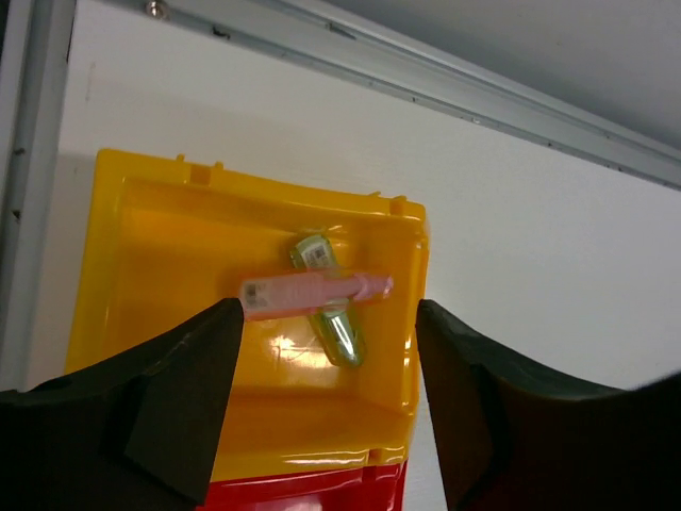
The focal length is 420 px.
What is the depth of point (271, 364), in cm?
24.2
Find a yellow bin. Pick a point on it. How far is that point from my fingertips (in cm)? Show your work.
Where the fingertips would meet: pixel (326, 307), depth ≈ 14.9 cm
Yellow bin: pixel (178, 229), depth ≈ 22.4 cm
Ahead = object depth − fingertip depth = 22.4 − 14.9 = 7.5 cm
Right of the fingertips ≈ -8.3 cm
Down from the fingertips ≈ -3.4 cm
Total distance = √(ahead² + right² + down²) = √(7.5² + (-8.3)² + (-3.4)²) = 11.7 cm
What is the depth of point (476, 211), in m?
0.315
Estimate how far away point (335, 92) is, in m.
0.267
